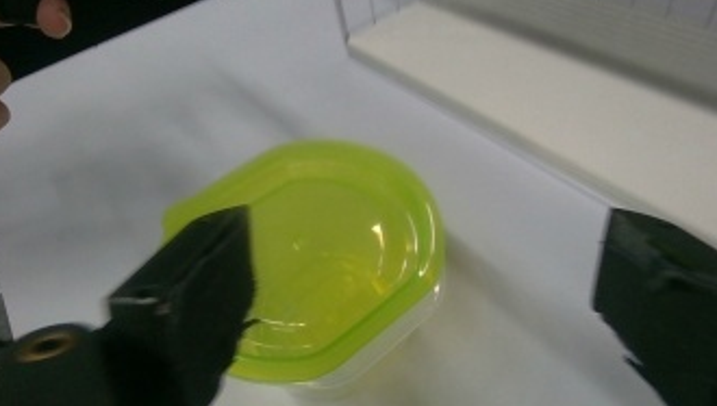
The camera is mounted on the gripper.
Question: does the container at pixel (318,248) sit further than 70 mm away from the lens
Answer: Yes

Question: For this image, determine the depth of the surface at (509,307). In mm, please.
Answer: 206 mm

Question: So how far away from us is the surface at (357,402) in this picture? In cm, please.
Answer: 19.0 cm

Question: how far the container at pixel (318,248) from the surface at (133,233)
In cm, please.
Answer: 15.5 cm

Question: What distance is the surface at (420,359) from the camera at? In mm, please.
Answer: 198 mm

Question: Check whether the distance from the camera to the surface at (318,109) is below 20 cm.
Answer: No

